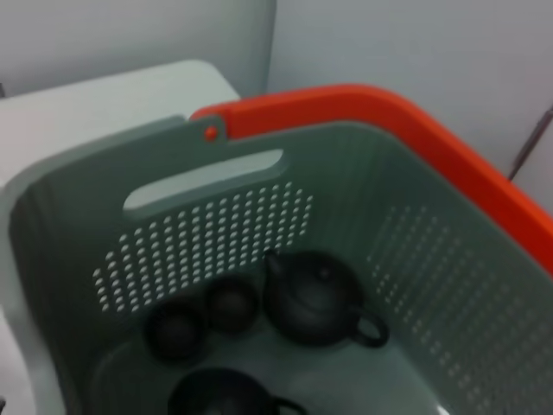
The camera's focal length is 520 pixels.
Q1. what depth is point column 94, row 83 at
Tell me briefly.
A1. Roughly 0.631 metres from the viewpoint.

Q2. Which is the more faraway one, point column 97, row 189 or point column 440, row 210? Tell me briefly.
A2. That would be point column 440, row 210.

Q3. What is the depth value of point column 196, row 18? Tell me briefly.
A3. That's 0.661 metres.

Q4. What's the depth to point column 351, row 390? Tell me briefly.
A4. Around 0.408 metres.

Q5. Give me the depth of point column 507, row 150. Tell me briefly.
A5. Point column 507, row 150 sits about 0.466 metres away.

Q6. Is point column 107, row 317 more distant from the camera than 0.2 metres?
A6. yes

